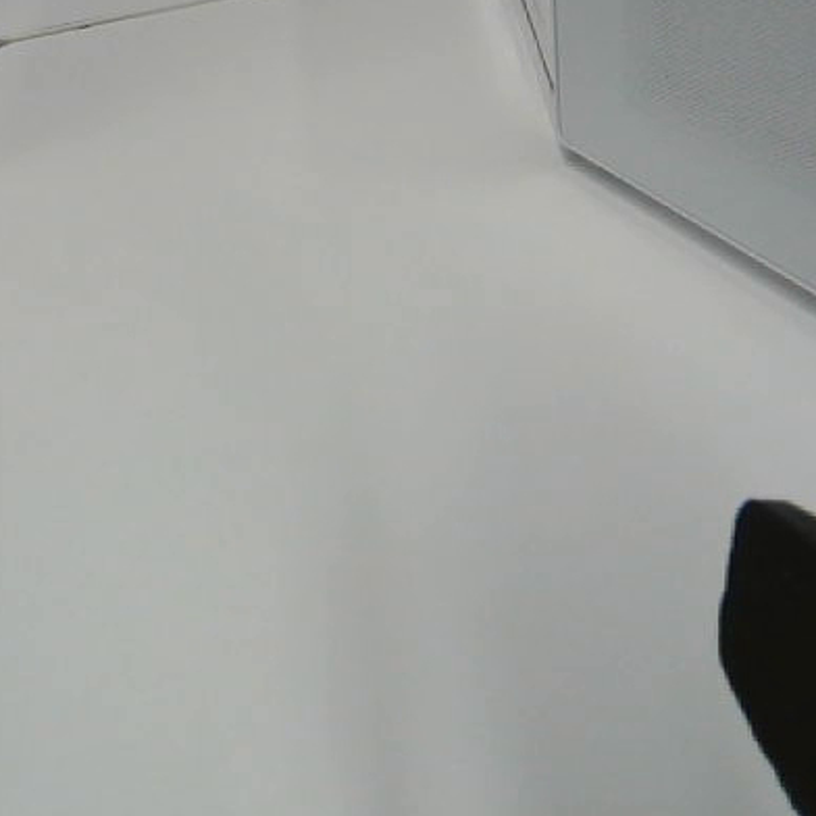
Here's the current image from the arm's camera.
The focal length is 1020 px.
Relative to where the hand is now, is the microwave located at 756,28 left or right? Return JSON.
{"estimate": "right"}

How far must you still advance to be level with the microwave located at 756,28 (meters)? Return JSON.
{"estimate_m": 0.288}

